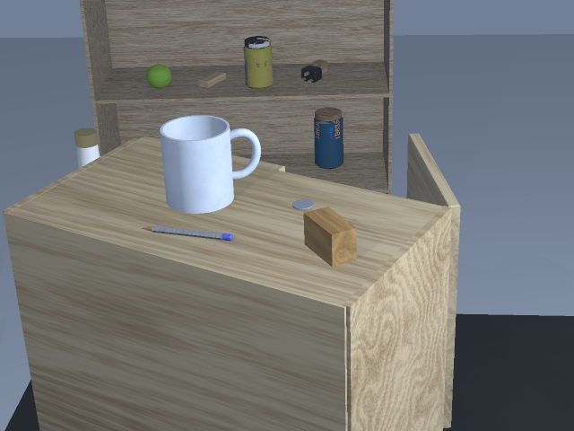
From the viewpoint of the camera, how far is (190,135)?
1.216 meters

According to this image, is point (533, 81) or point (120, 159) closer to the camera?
point (120, 159)

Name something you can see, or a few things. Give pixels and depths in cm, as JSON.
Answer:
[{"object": "pencil", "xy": [189, 233], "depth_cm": 112.7}]

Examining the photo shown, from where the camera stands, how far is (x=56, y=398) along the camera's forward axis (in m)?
1.286

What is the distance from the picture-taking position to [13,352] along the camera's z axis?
312.2cm

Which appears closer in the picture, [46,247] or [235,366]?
[235,366]

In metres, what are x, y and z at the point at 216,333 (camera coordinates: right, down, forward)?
(-0.072, 0.121, 1.095)

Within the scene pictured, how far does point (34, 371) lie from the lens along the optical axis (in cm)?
128.8

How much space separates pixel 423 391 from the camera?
1216mm

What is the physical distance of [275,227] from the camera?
1143 mm

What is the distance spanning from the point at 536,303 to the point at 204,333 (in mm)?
2331

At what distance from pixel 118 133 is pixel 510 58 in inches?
114.43

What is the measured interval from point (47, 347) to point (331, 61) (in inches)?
69.87

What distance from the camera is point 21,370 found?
3.039 m

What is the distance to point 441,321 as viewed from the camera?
1220 millimetres

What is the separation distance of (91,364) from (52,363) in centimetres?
6.6

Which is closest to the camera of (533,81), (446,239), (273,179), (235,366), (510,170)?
(235,366)

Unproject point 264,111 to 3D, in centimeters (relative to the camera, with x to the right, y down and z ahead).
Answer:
(-6.3, -28.7, 295.7)
